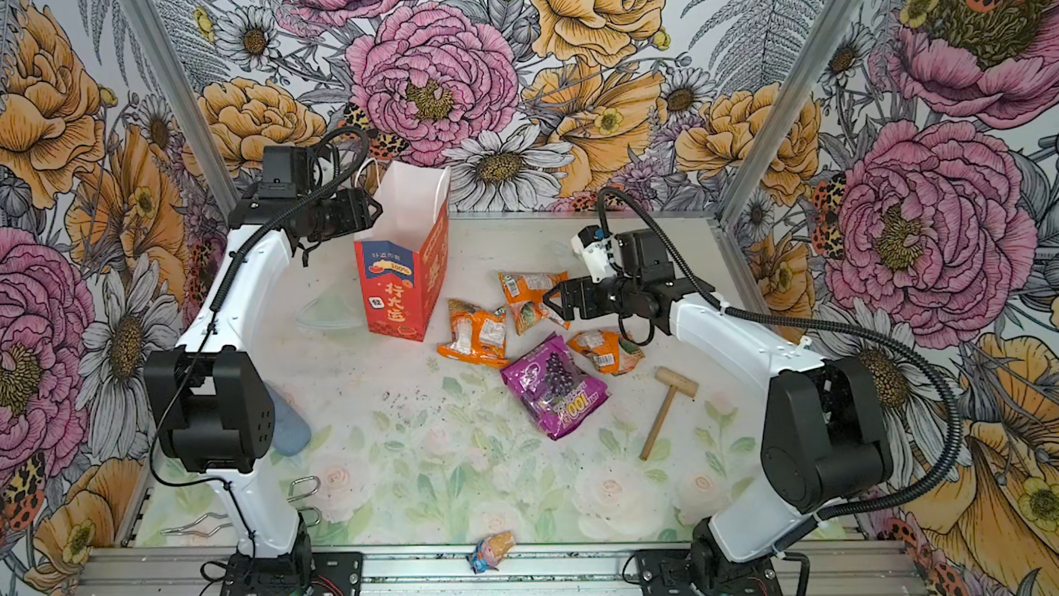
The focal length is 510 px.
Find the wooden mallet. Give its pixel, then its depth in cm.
(677, 382), 94.2 cm
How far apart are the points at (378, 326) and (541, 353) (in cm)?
31.8
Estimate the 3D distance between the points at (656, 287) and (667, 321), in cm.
4.7
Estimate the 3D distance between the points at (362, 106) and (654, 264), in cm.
66.3
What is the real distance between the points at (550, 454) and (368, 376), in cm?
35.8
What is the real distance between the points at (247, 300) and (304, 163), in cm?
24.4
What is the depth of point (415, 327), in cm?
98.4
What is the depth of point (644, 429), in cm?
90.6
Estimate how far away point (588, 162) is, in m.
1.16
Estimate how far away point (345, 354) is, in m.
1.01
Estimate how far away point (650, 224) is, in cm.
64.4
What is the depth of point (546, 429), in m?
0.86
